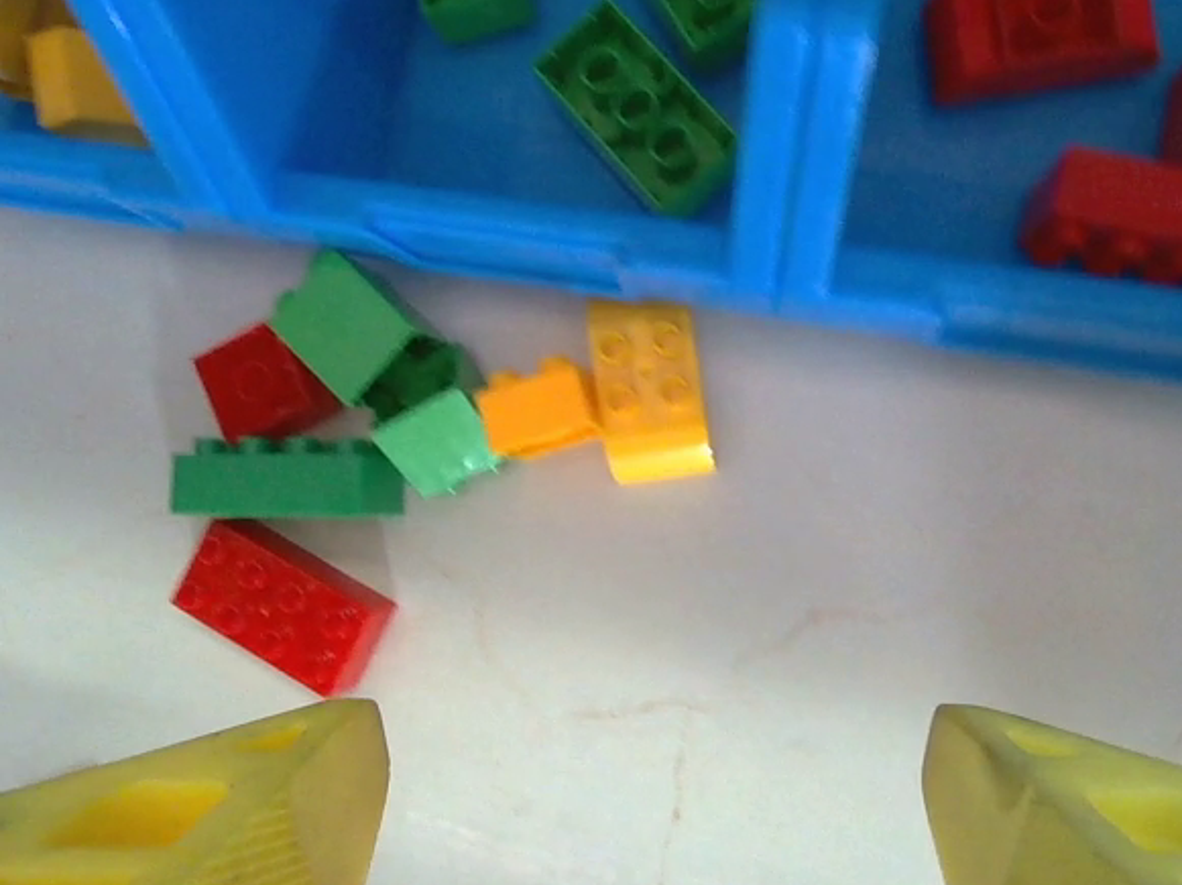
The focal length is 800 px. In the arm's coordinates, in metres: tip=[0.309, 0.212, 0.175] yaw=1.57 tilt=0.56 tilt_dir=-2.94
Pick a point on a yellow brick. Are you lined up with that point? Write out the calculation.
Yellow brick: pixel (647, 393)
Where the gripper would land: (719, 603)
Gap right in the picture ≈ -0.020 m
Gap up in the picture ≈ 0.064 m
Picture right, in the arm's axes = (cos(yaw), sin(yaw)) = (cos(1.57), sin(1.57)) = (0.001, 1.000)
Picture up, in the arm's axes = (-sin(yaw), cos(yaw)) = (-1.000, 0.001)
Move = gap right × picture right + gap up × picture up = -0.020 × (0.001, 1.000) + 0.064 × (-1.000, 0.001) = (-0.064, -0.020) m
Target = tip + move = (0.309, 0.212) + (-0.064, -0.020) = (0.245, 0.192) m
Distance to move = √((-0.064)² + (-0.020)²) = 0.067 m
Lined up (within 0.02 m)? 0.067 ≥ 0.02, so no
